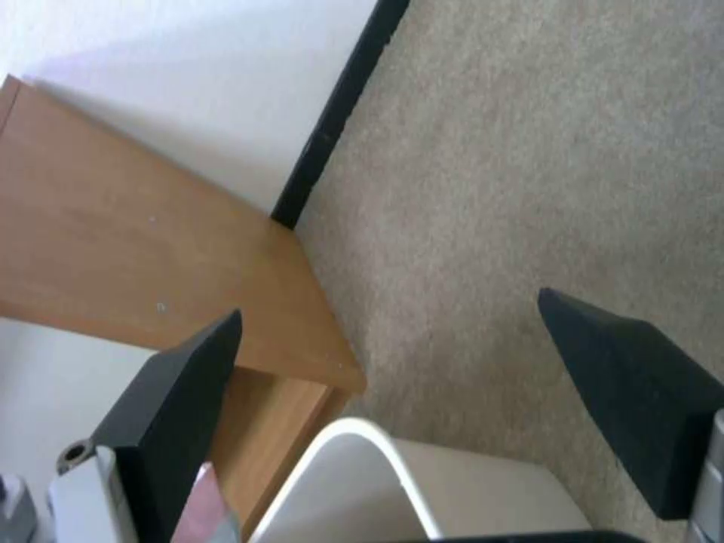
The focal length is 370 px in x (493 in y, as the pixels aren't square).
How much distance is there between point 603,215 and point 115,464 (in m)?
0.448

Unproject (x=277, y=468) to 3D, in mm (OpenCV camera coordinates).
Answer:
(-123, 209, 526)

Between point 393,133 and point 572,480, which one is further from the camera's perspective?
point 393,133

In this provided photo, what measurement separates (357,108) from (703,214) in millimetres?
513

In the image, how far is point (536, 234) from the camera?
0.434m

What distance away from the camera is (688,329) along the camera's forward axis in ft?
1.078

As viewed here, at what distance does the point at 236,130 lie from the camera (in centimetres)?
61.4

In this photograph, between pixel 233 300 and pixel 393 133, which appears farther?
pixel 393 133

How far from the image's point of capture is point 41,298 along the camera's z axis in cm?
28.1

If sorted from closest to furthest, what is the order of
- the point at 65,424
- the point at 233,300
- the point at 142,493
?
the point at 142,493 < the point at 65,424 < the point at 233,300

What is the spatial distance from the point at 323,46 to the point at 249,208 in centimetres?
25.0

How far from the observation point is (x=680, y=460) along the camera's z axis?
0.076 metres

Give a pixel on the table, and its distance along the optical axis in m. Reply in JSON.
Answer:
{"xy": [136, 250], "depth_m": 0.392}

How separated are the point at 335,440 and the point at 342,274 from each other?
43.4 centimetres

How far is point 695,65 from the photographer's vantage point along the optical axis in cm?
36.4

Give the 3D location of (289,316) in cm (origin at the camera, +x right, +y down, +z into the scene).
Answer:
(-10.6, 4.5, 52.3)

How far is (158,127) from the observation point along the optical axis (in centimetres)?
55.6

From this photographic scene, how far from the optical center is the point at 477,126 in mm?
515
